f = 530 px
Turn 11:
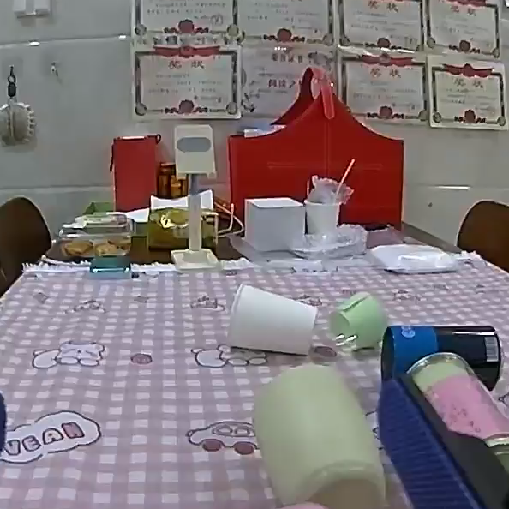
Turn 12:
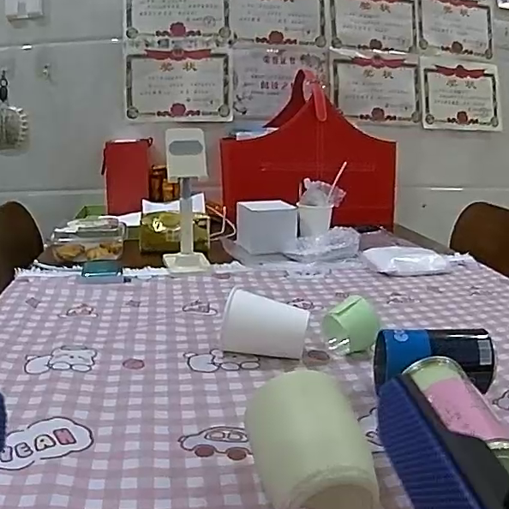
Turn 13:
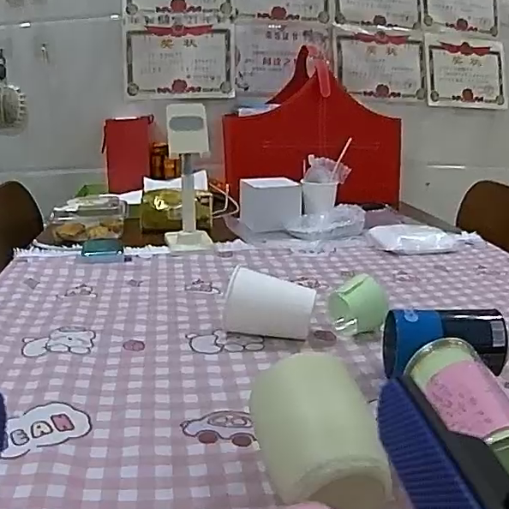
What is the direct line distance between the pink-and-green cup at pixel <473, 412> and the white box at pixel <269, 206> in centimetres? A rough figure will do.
about 71 centimeters
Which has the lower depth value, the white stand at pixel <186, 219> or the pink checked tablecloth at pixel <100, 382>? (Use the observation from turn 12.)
the pink checked tablecloth
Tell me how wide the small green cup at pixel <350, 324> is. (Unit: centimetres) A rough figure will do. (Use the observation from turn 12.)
about 6 centimeters
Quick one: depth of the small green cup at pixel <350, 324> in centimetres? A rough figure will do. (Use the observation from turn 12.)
about 54 centimeters
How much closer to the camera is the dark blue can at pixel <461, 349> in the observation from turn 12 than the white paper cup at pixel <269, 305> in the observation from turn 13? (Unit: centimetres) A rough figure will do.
10 centimeters
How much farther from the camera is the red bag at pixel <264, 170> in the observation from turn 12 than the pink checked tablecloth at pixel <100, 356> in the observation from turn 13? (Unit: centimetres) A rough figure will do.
68 centimeters
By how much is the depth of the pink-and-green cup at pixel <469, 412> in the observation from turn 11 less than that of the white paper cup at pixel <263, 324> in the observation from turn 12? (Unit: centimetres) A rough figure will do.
24 centimeters
